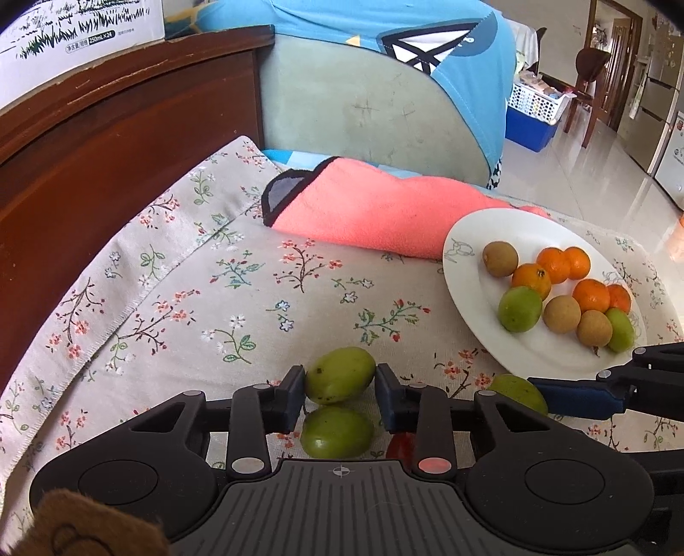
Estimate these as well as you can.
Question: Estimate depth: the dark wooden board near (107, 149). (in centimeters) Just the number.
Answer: 18

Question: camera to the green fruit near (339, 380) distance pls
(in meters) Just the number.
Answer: 0.14

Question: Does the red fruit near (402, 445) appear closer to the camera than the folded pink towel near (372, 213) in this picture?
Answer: yes

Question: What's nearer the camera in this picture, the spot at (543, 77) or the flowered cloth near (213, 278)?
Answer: flowered cloth near (213, 278)

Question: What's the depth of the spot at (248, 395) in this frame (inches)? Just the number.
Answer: 4

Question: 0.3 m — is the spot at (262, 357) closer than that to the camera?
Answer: yes

